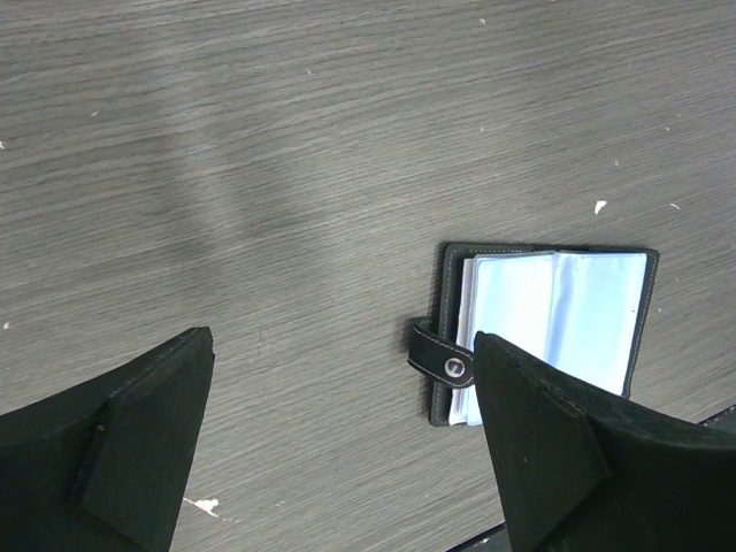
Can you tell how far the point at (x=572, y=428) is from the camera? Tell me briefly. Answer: Looks like 84 mm.
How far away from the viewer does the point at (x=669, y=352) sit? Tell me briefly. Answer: The point at (x=669, y=352) sits about 360 mm away.
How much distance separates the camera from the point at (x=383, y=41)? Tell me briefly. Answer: I'd estimate 236 mm.
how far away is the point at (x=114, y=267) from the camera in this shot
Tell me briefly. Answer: It's 210 mm away.
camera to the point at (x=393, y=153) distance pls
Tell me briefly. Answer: Close to 249 mm.
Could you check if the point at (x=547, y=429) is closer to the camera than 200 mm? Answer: yes
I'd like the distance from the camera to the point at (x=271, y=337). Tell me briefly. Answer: Roughly 244 mm.
